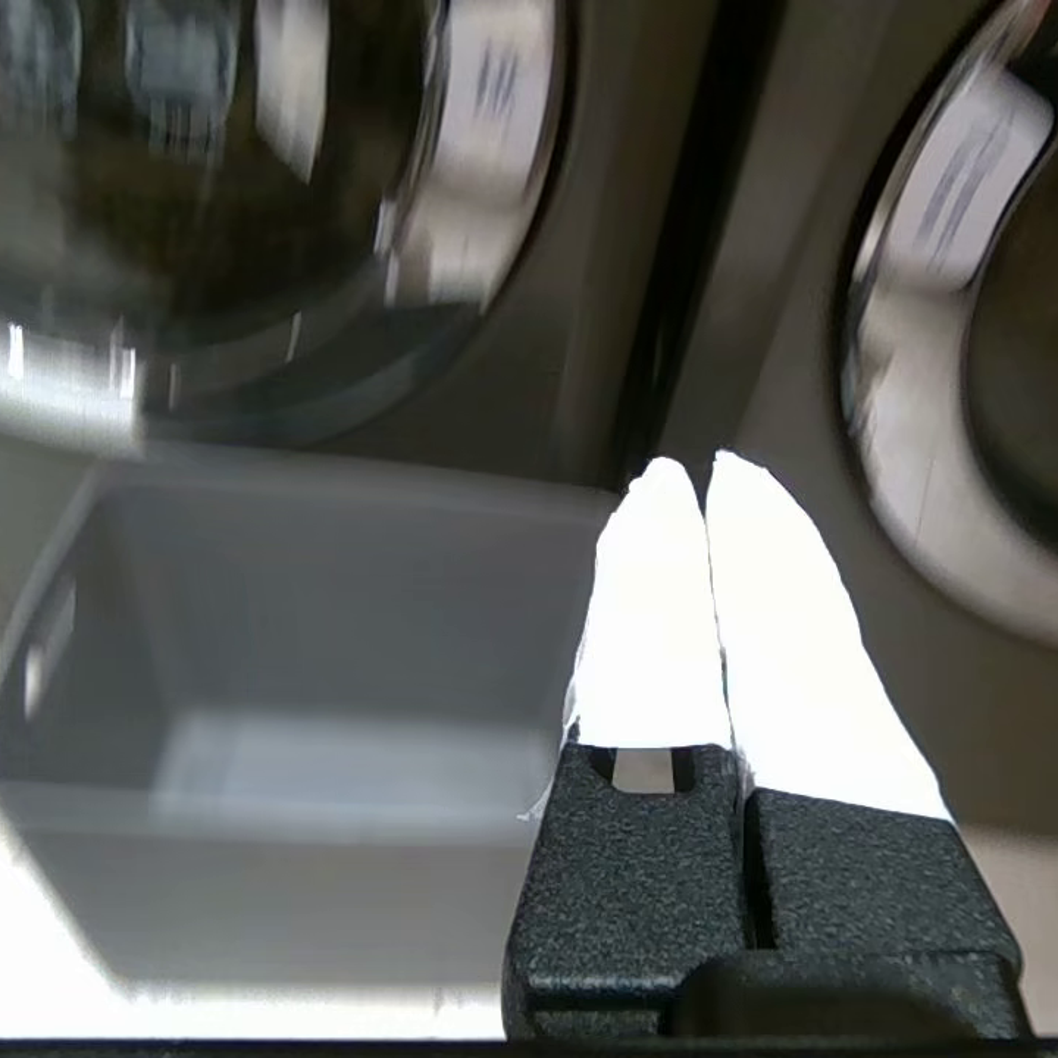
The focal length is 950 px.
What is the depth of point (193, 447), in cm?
65.0
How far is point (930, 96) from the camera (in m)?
0.46
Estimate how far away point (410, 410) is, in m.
0.64
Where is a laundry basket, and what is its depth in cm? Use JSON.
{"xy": [265, 706], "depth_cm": 83.2}
